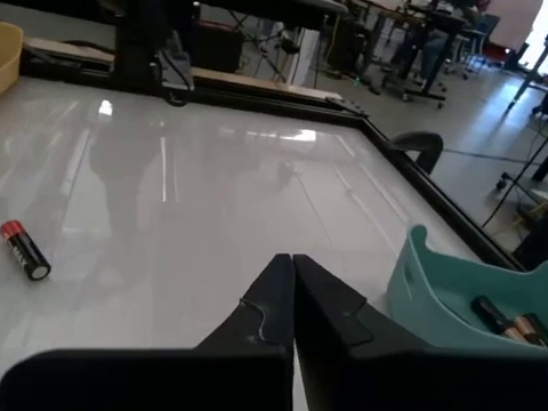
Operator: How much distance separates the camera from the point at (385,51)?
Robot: 191.6 in
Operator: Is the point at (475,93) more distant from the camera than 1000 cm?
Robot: no
